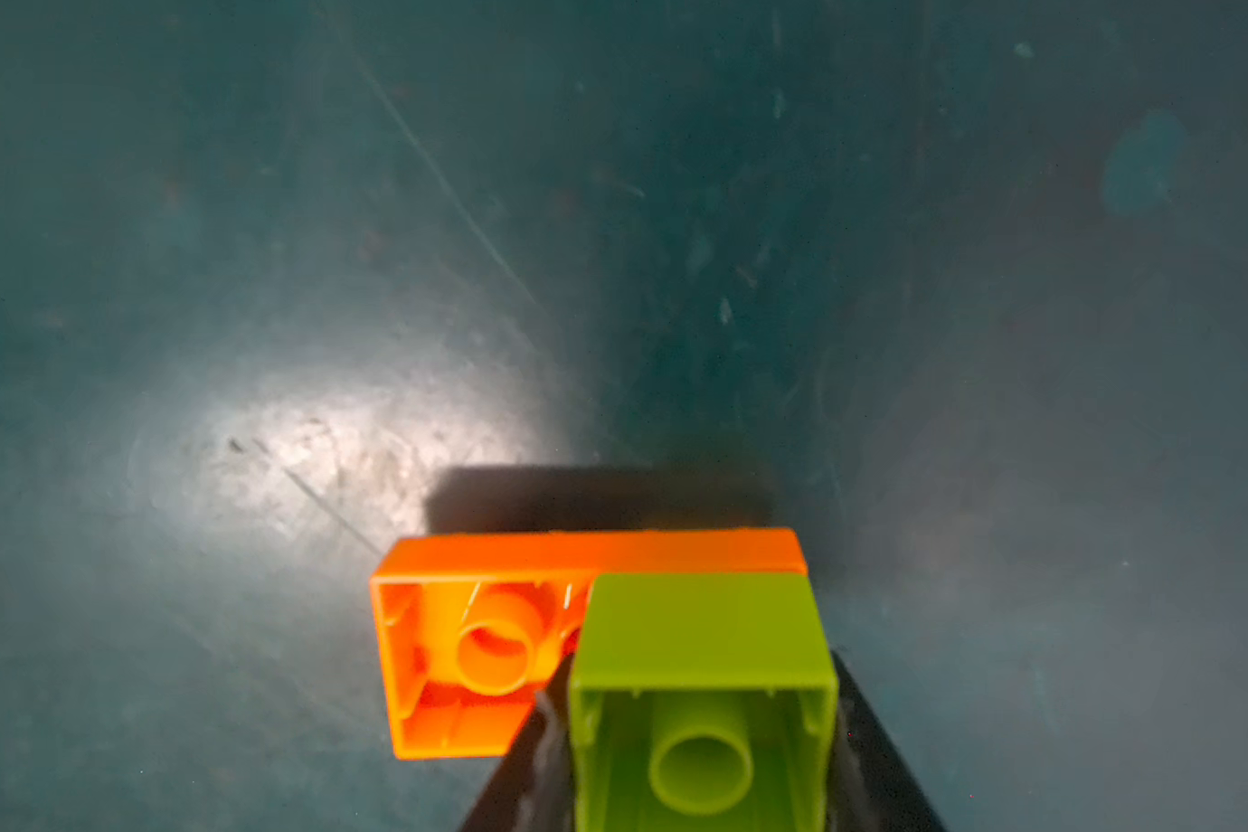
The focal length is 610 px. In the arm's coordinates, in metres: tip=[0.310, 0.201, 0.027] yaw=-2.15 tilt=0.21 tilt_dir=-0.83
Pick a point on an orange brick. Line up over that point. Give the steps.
Orange brick: pixel (478, 649)
Going straight down, the gripper lands at: (691, 688)
Offset right in the picture ≈ -0.035 m
Offset up in the picture ≈ 0.002 m
Picture right, in the arm's axes = (cos(yaw), sin(yaw)) = (cos(-2.15), sin(-2.15)) = (-0.547, -0.837)
Picture up, in the arm's axes = (-sin(yaw), cos(yaw)) = (0.837, -0.547)
Move = offset right × picture right + offset up × picture up = -0.035 × (-0.547, -0.837) + 0.002 × (0.837, -0.547) = (0.021, 0.028) m
Goal = tip + move = (0.310, 0.201) + (0.021, 0.028) = (0.331, 0.229) m
Length of the move = √(0.021² + 0.028²) = 0.035 m
Lined up before moving (within 0.02 m)? 0.035 ≥ 0.02, so no
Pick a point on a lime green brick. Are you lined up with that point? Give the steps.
Lime green brick: pixel (700, 628)
Going straight down, the gripper lands at: (691, 688)
Offset right in the picture ≈ 0.001 m
Offset up in the picture ≈ 0.019 m
Picture right, in the arm's axes = (cos(yaw), sin(yaw)) = (cos(-2.15), sin(-2.15)) = (-0.547, -0.837)
Picture up, in the arm's axes = (-sin(yaw), cos(yaw)) = (0.837, -0.547)
Move = offset right × picture right + offset up × picture up = 0.001 × (-0.547, -0.837) + 0.019 × (0.837, -0.547) = (0.015, -0.011) m
Goal = tip + move = (0.310, 0.201) + (0.015, -0.011) = (0.325, 0.190) m
Length of the move = √(0.015² + (-0.011)²) = 0.019 m
Lined up (within 0.02 m)? 0.019 < 0.02, so yes
